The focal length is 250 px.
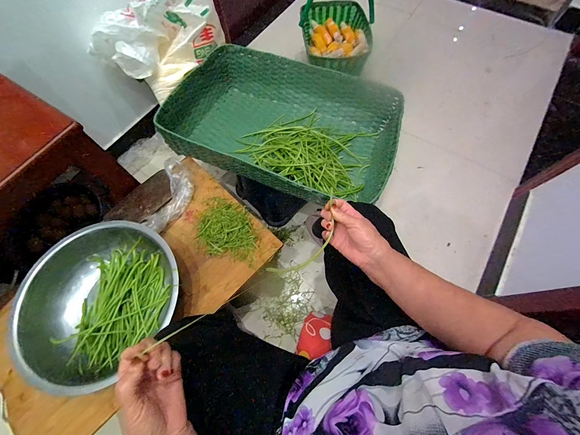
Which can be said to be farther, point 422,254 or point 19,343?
point 422,254

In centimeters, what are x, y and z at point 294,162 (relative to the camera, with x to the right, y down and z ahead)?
(1.2, -15.6, 71.8)

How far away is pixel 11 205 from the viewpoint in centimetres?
75.0

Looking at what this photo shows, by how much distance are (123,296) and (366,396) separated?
1.815ft

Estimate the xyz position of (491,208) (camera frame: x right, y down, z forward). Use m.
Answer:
(0.711, -0.031, 0.891)

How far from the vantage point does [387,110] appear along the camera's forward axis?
2.675 ft

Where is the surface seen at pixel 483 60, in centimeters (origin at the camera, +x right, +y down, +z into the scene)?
(94.7, -76.8, 123.9)

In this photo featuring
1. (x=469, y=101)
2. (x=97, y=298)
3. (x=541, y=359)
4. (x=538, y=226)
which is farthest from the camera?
(x=469, y=101)

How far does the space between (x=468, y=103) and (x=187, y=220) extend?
1446 millimetres

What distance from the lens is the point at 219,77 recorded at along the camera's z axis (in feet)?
2.92

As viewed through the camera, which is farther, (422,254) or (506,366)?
(422,254)

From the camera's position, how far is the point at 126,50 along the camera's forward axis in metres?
0.74

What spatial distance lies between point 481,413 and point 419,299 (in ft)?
0.48

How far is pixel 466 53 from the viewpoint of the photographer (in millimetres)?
1287

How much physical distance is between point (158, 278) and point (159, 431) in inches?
15.69

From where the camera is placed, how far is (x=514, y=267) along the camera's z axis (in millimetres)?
726

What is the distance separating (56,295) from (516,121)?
169.2 centimetres

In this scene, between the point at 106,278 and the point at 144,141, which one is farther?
the point at 144,141

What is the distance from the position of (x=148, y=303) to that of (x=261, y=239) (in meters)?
0.30

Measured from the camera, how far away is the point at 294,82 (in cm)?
87.1

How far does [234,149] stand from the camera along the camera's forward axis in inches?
32.88

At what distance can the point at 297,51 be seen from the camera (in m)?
1.24

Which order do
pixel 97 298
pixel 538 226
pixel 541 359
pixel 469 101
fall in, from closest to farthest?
pixel 541 359, pixel 97 298, pixel 538 226, pixel 469 101
